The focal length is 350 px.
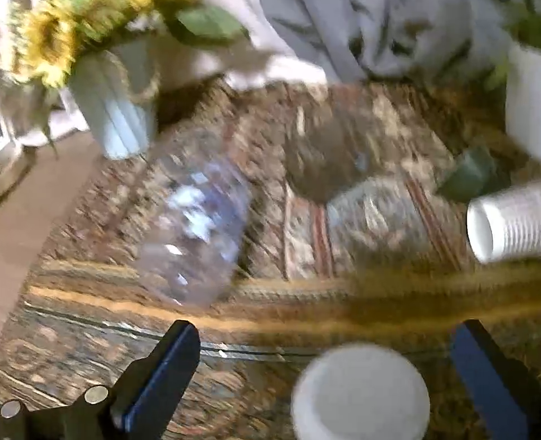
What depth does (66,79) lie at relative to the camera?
327 mm

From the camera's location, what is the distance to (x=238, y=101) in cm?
58.6

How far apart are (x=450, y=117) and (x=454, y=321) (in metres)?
0.375

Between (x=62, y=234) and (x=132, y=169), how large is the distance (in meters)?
0.136

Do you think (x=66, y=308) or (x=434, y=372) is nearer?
(x=434, y=372)

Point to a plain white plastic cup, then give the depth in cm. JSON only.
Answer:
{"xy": [360, 416], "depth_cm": 12.7}

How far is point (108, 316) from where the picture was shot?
0.856 feet

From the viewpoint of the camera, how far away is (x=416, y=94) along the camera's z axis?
0.526m

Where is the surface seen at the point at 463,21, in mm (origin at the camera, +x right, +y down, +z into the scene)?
(264, -291, 380)

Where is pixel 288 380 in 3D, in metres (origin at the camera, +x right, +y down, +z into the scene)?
(0.009, 0.103, 0.206)

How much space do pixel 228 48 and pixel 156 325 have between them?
1.449 feet

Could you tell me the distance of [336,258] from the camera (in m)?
0.282

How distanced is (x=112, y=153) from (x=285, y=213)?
31.0 centimetres

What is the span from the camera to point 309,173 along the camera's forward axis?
0.319 meters

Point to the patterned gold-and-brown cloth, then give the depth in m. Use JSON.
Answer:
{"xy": [387, 297], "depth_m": 0.245}

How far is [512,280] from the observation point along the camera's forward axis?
0.234 m

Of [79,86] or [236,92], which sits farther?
[236,92]

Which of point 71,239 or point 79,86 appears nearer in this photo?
point 71,239

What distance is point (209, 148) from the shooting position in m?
0.462
